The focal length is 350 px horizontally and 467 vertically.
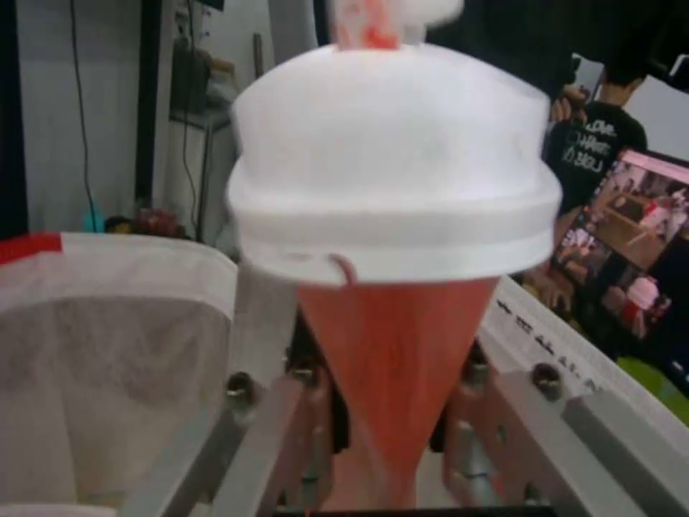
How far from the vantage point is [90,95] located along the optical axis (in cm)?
84.7

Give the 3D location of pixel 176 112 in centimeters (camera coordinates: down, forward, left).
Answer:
(-49.5, 150.6, 74.8)

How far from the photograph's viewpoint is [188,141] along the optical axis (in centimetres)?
158.3

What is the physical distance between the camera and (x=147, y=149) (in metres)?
1.152

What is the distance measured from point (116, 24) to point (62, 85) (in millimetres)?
210

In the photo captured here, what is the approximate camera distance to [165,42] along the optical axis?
3.568 feet

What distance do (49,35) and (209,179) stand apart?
99.7 centimetres

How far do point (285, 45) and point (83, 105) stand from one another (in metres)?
0.789

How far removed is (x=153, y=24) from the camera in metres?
1.024

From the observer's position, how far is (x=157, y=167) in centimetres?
121.0

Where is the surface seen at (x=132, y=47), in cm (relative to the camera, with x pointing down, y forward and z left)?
(-46.2, 98.0, 61.3)

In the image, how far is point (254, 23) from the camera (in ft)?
7.860

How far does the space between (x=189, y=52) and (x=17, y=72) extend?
3.197 ft

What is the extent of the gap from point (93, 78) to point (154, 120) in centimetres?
28.4

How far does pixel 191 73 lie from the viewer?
1.519 m

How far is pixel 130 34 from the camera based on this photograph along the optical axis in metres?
0.954

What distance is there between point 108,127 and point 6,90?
0.352 metres

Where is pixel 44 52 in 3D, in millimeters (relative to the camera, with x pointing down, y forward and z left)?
(-336, 729, 642)
